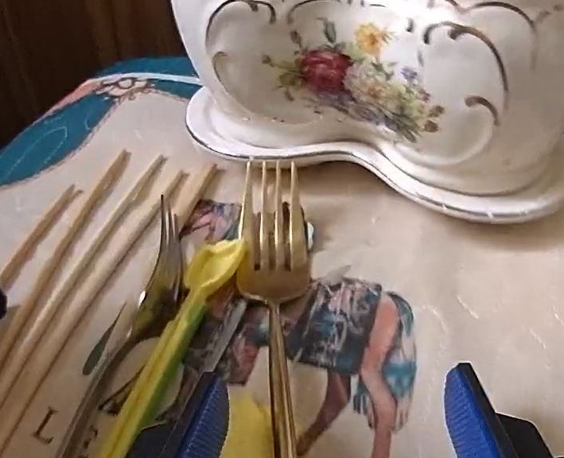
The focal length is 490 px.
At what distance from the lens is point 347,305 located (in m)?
0.171

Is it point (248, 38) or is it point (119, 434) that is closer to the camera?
point (119, 434)

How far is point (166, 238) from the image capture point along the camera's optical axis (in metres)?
0.202

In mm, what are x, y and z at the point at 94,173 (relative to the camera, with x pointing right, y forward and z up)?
(-99, 245, 30)

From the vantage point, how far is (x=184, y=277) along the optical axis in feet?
0.609

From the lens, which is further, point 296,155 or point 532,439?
point 296,155

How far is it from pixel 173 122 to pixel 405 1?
0.535 ft

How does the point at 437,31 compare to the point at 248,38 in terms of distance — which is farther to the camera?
the point at 248,38

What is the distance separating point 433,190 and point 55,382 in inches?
6.20

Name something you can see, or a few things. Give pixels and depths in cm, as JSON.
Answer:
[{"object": "gold fork", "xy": [277, 339], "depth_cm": 15.3}, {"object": "ceramic utensil holder", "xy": [379, 52], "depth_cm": 15.5}]

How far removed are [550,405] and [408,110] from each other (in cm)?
11.0

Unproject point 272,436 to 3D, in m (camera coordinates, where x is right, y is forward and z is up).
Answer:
(-0.004, 0.136, -0.061)

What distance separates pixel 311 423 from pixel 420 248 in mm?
83

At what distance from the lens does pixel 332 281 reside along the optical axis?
0.592ft

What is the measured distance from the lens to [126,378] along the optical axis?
0.156 meters

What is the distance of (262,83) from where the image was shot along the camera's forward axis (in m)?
0.185

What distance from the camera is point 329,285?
179 mm

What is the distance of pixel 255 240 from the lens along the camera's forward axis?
184mm
